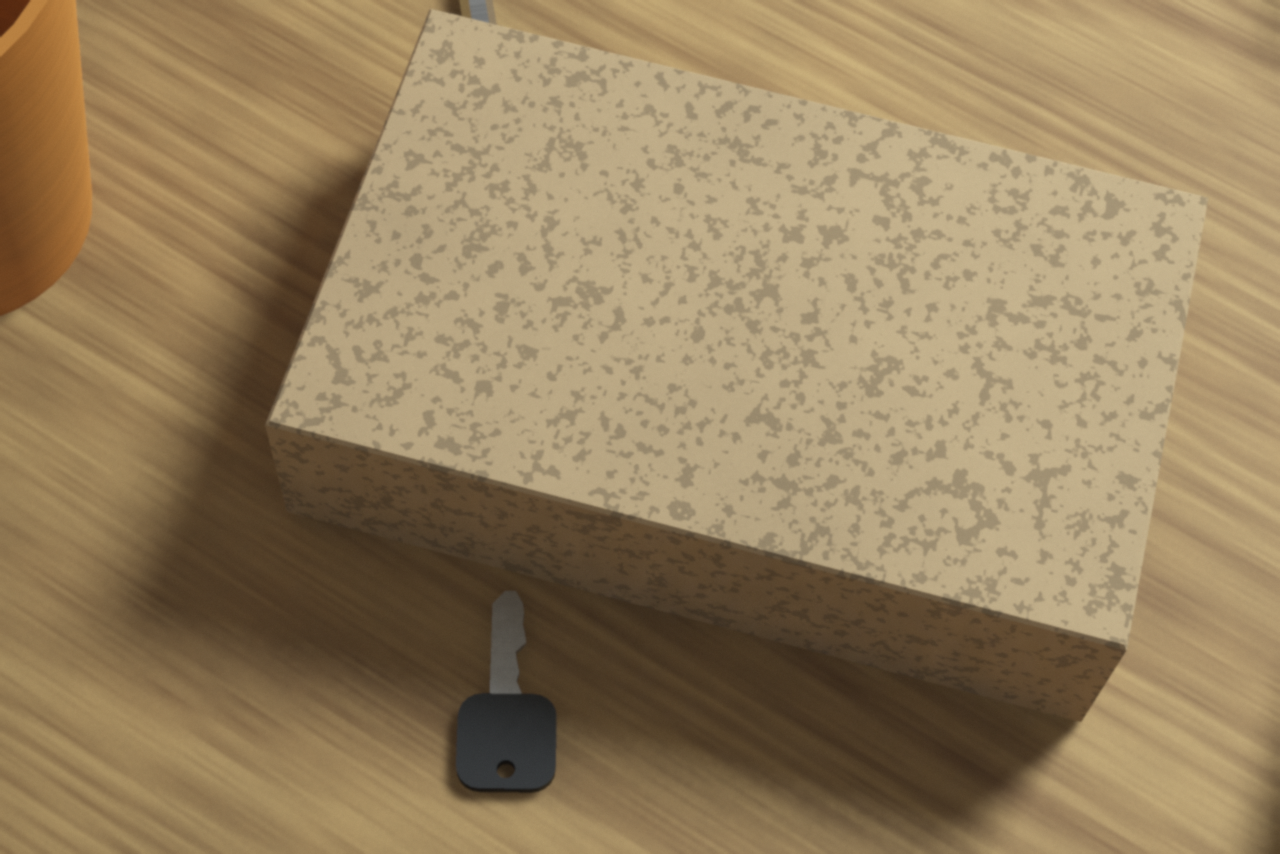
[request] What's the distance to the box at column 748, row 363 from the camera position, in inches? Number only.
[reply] 18.3
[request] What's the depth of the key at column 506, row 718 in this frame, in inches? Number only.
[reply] 18.5
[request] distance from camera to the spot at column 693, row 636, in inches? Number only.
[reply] 19.0
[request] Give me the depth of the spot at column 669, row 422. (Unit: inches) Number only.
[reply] 18.0
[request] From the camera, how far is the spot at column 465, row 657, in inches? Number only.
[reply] 18.8
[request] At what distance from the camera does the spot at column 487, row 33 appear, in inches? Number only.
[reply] 19.7
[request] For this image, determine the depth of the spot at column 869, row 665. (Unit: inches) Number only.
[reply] 18.9
